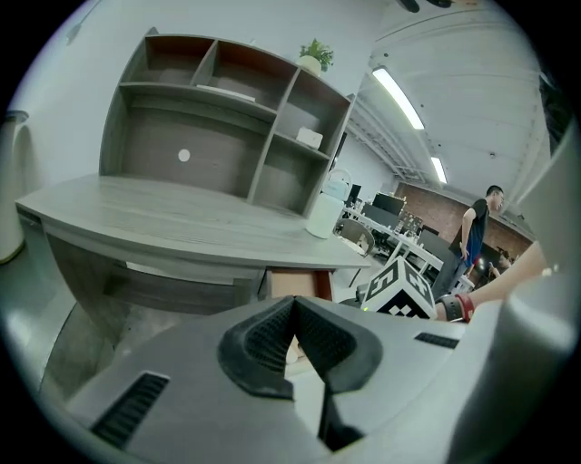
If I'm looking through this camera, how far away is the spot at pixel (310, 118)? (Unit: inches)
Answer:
19.7 in
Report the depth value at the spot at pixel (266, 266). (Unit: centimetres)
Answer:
27.7 cm
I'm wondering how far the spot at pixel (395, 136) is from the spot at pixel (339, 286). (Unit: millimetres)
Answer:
3531 mm
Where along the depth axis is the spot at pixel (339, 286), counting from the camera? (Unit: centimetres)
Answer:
140.9 cm
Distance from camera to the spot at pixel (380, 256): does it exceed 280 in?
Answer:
no
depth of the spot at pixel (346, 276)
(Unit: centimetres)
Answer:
163.7 cm
